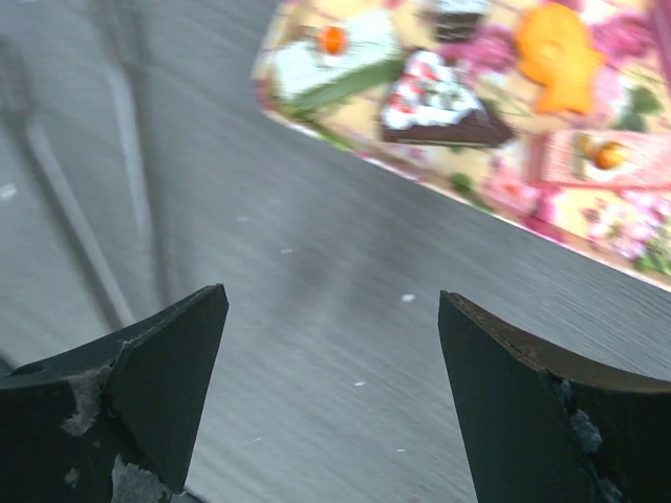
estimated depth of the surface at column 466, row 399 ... 4.7 inches.
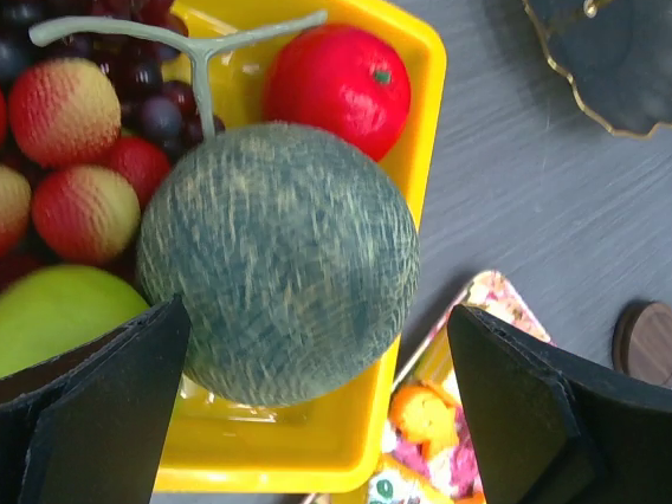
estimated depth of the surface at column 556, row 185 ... 15.2 inches.
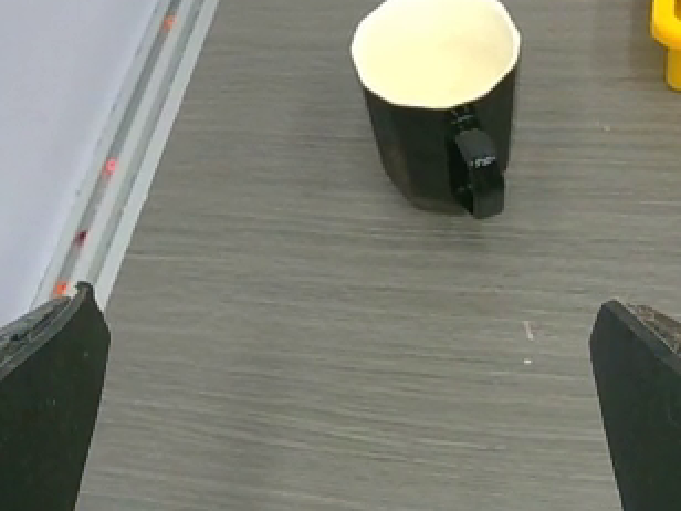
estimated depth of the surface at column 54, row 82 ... 22.7 inches.
